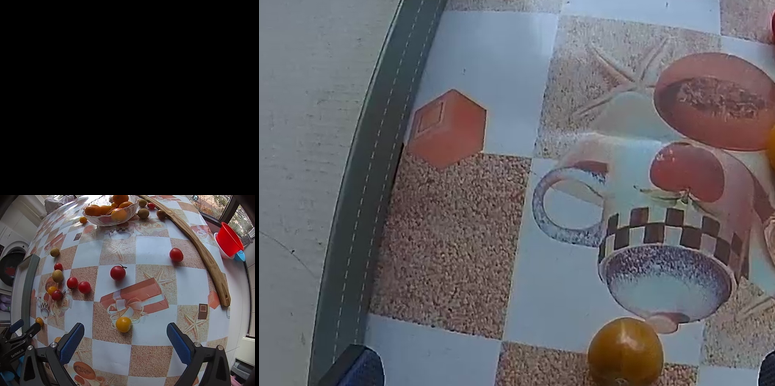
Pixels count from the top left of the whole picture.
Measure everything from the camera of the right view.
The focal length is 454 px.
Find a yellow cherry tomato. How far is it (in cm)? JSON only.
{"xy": [625, 354], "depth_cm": 12.4}
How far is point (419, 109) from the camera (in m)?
0.166
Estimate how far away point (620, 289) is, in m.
0.147
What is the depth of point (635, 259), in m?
0.149
